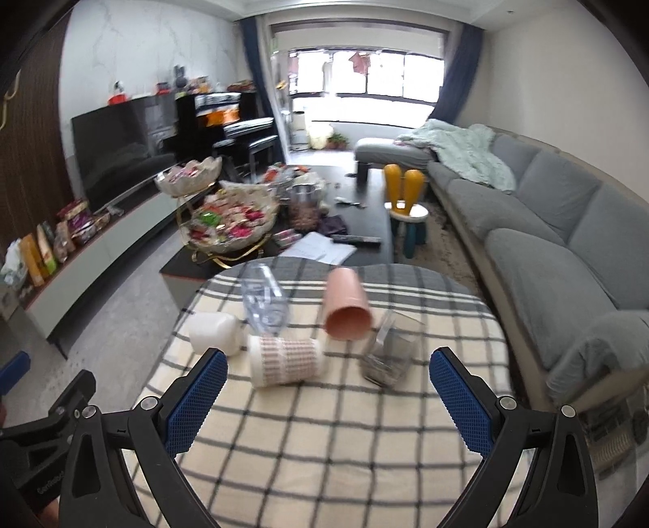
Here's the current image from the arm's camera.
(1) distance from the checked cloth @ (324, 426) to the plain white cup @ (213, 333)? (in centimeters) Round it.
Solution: 19 cm
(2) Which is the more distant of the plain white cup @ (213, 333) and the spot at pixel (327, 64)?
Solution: the spot at pixel (327, 64)
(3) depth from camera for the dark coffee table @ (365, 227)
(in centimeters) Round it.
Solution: 84 cm
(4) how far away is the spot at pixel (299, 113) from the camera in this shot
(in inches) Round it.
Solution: 150 in
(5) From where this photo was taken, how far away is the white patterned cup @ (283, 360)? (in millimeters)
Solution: 285 mm
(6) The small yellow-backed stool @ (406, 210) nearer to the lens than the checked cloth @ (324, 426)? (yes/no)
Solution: no
